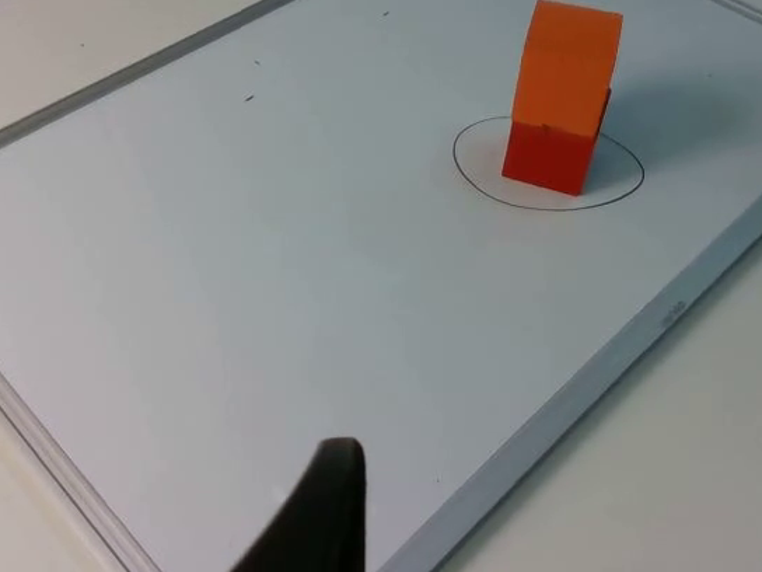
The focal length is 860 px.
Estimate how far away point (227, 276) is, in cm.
48.8
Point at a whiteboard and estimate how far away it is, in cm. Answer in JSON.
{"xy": [240, 262], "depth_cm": 49.5}
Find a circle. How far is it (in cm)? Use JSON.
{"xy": [617, 173], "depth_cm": 55.0}
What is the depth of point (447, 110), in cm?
58.9
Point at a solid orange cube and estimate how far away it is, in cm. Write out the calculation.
Pixel: (570, 49)
Edges: (543, 187), (579, 7)
Span in the image = sqrt((579 - 543)^2 + (187 - 7)^2) = 184 px
Physical span: about 10.9 cm
Depth = focal length * physical span / span in the image = 860 * 10.9 / 184 = 50.9 cm
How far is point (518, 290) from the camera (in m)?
0.485
